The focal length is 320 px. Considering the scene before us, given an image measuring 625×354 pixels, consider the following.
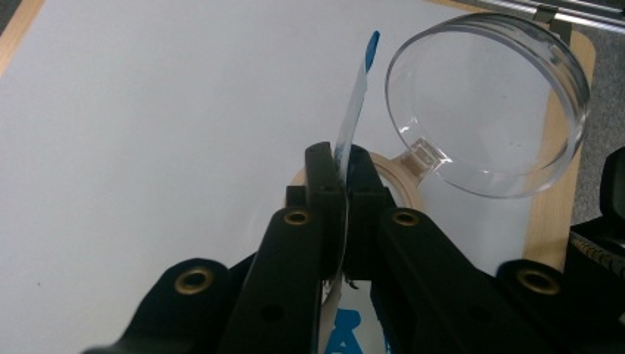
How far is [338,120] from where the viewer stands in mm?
291

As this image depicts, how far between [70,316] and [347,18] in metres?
0.360

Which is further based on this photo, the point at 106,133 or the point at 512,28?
the point at 106,133

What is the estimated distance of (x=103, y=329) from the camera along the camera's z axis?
0.254 metres

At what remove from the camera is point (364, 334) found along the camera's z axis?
24.9 cm

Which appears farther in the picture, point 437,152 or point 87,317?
point 87,317

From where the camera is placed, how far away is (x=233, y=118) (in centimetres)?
29.4

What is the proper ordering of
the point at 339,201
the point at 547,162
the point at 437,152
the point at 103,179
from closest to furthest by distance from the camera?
1. the point at 339,201
2. the point at 547,162
3. the point at 437,152
4. the point at 103,179

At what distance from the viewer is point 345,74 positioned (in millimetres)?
302

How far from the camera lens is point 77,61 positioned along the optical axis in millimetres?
311

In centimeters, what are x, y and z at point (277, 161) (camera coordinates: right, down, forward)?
(-3.1, -1.4, 28.4)

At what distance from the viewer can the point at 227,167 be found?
0.929 feet

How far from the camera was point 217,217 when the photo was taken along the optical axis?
27.3 cm

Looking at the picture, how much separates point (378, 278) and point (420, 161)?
0.104m

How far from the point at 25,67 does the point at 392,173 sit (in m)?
0.367

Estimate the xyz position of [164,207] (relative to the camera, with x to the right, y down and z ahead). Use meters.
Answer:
(-0.128, 0.026, 0.276)

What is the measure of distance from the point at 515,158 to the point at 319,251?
0.115 metres

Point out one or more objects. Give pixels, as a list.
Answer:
- clear round plastic cup [487,103]
- tan ring [401,177]
